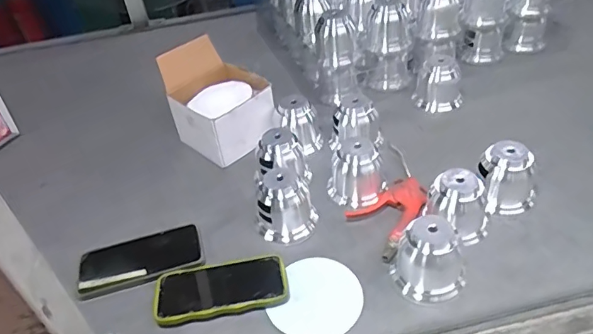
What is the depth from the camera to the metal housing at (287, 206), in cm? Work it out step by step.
Opposite edges: (287, 168), (287, 244)
Real size parallel to the image plane: about 10.8 cm
Apparent size = 244 - 168 = 76 px
Focal length: about 480 px
Distance = focal length * real size / apparent size = 480 * 10.8 / 76 = 68.2 cm
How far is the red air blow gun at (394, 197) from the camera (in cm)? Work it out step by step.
Opposite edges: (391, 144), (385, 262)
Real size parallel to the image plane: about 17.1 cm
Apparent size = sqrt((391 - 385)^2 + (262 - 144)^2) = 118 px
Distance = focal length * real size / apparent size = 480 * 17.1 / 118 = 69.6 cm
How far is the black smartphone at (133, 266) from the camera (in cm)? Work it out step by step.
Opposite edges: (78, 278), (200, 243)
Real size parallel to the image plane: about 17.3 cm
Apparent size = sqrt((200 - 78)^2 + (278 - 243)^2) = 127 px
Distance = focal length * real size / apparent size = 480 * 17.3 / 127 = 65.4 cm
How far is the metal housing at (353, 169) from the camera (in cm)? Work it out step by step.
Opposite edges: (357, 136), (357, 209)
Real size parallel to the image plane: about 10.7 cm
Apparent size = 209 - 136 = 73 px
Distance = focal length * real size / apparent size = 480 * 10.7 / 73 = 70.4 cm
